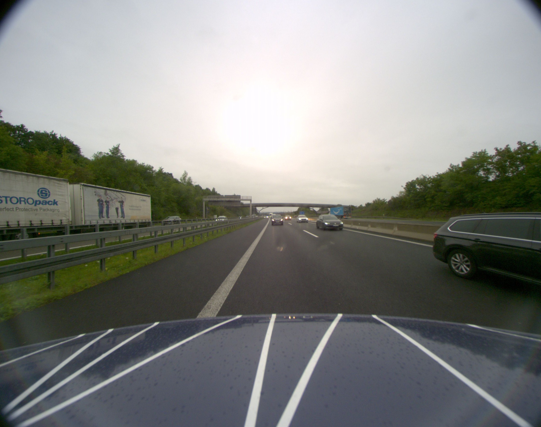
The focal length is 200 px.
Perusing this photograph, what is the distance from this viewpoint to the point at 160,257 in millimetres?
7990

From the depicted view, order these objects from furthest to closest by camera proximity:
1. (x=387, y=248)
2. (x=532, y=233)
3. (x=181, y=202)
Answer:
1. (x=181, y=202)
2. (x=387, y=248)
3. (x=532, y=233)

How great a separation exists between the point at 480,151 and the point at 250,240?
41859mm

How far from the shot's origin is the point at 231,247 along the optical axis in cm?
1038

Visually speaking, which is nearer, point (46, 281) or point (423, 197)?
point (46, 281)

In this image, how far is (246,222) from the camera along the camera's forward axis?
36465mm

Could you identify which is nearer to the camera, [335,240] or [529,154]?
[335,240]

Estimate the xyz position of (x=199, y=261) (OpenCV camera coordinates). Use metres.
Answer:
(-2.71, 1.84, 7.50)

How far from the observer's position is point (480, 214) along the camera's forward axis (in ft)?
92.8

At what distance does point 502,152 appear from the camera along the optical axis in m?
27.4

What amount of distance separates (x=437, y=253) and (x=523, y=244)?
1.45 meters

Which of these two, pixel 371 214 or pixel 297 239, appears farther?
pixel 371 214

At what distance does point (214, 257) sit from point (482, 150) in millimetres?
45476

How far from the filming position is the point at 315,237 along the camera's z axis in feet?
44.8

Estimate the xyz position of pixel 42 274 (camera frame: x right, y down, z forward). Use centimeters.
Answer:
(-472, 127, 413)

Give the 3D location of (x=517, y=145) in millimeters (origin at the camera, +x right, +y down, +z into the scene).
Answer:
(35125, -9686, 27273)

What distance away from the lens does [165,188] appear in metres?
47.8

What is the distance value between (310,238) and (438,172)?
42.1m

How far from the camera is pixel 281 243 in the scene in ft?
36.8

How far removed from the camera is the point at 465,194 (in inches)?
1238

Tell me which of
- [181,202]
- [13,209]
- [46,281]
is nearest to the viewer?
[46,281]

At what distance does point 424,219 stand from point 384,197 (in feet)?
104

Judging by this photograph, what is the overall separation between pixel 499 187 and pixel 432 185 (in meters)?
12.7
